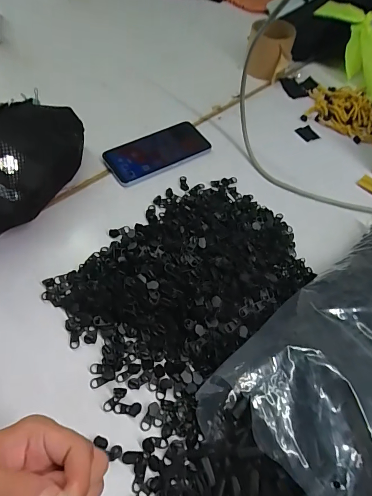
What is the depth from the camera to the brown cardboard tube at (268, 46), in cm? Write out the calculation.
Opposite edges: (264, 20), (264, 80)
Actual span across the line of sight ≈ 11.6 cm
Span in pixels = 80 − 20 = 60 px
Focal length ≈ 350 px
Depth = focal length × actual span ÷ span in pixels = 350 × 11.6 ÷ 60 = 67.7 cm
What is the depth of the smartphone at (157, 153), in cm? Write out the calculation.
Opposite edges: (109, 171), (202, 135)
Actual span across the line of sight ≈ 15.5 cm
Span in pixels = √((202 − 109)² + (171 − 135)²) = 100 px
Depth = focal length × actual span ÷ span in pixels = 350 × 15.5 ÷ 100 = 54.2 cm
